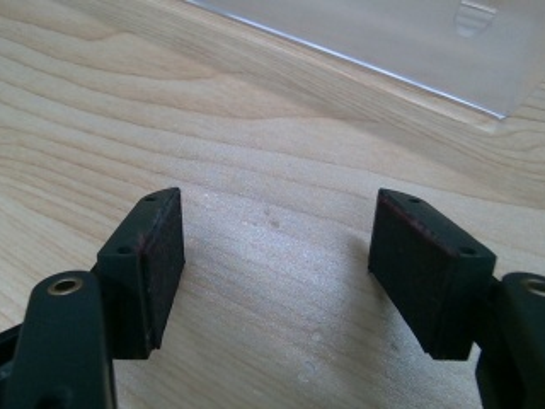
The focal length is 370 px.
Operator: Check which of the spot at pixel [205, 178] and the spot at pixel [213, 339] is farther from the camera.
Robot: the spot at pixel [205, 178]
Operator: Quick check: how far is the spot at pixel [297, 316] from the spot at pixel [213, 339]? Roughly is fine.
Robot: 2 centimeters
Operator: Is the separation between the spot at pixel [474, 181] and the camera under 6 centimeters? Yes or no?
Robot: no
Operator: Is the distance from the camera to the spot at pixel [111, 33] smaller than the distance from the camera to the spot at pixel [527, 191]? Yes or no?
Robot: no
